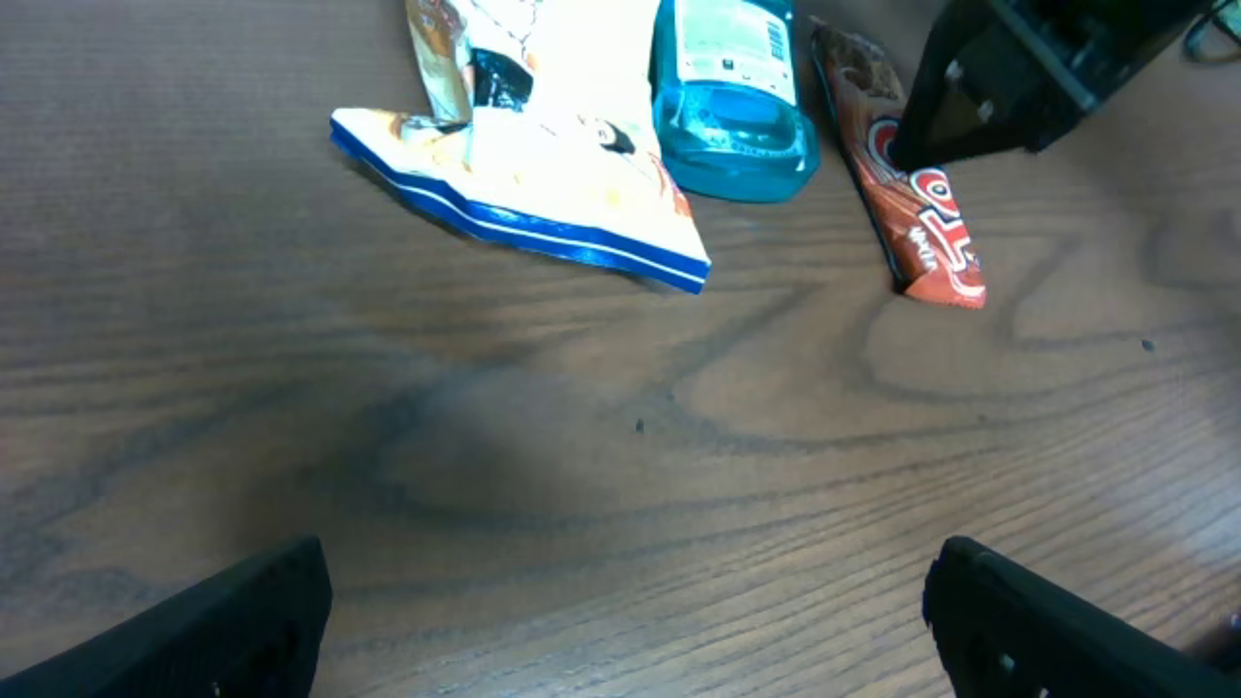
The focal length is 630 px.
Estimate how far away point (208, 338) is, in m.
0.204
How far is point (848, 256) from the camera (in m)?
0.303
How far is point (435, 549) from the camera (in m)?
0.201
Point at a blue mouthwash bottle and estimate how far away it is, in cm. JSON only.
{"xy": [739, 142], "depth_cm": 26.5}
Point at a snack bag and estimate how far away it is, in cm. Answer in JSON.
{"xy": [532, 165], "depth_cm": 21.8}
